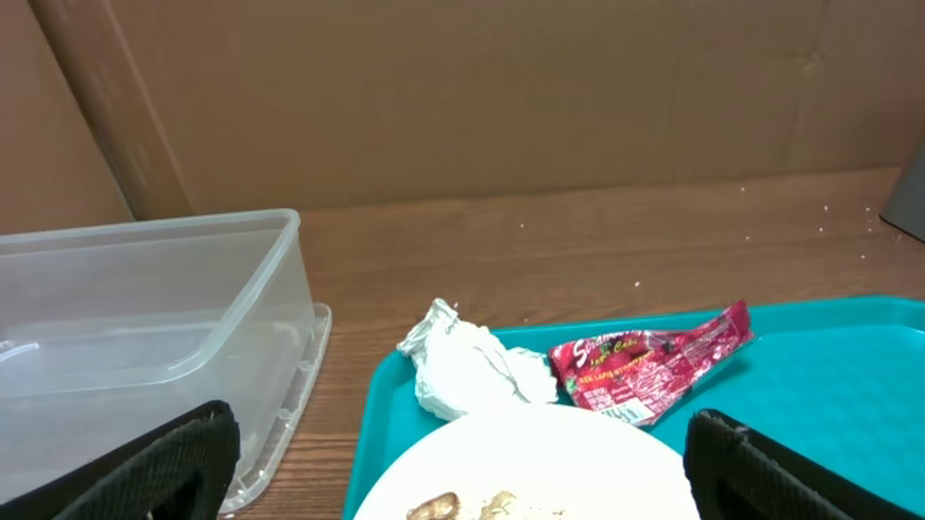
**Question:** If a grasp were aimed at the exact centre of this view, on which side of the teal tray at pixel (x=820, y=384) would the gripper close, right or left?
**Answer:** left

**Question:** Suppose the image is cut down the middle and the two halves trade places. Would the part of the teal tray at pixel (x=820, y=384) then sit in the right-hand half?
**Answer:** no

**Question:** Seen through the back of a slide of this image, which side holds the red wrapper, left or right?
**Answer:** left

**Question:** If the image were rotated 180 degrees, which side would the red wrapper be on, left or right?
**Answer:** left

